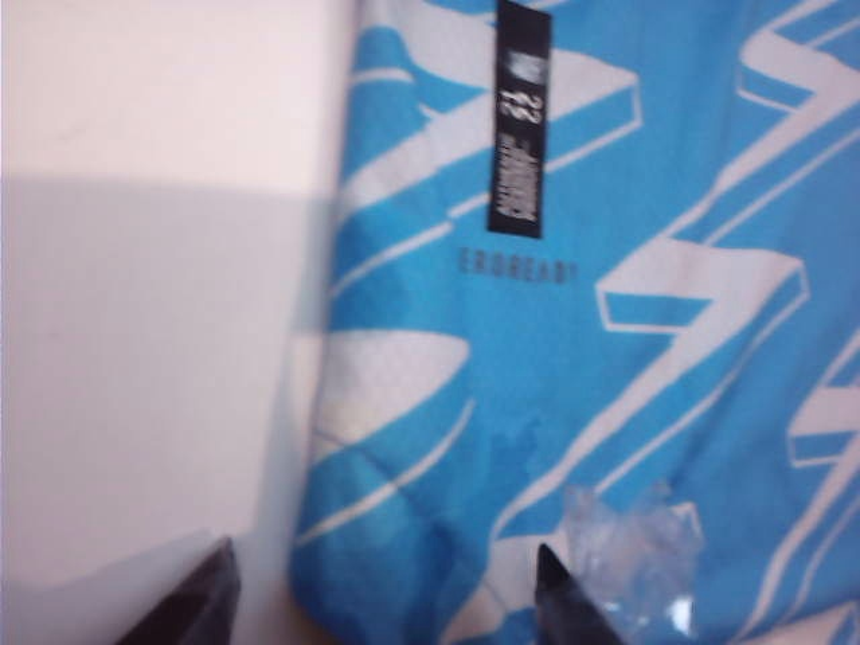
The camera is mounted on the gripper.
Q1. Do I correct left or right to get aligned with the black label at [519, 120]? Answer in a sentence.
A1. The side of the gripper that the black label at [519, 120] is on is the right.

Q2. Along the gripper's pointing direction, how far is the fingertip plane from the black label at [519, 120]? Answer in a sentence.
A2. Ignoring sideways offset, the black label at [519, 120] is ahead of the fingertips along the tool axis by 7.6 cm.

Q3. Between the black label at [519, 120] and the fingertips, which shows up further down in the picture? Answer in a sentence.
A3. In the picture, the fingertips appear further down.

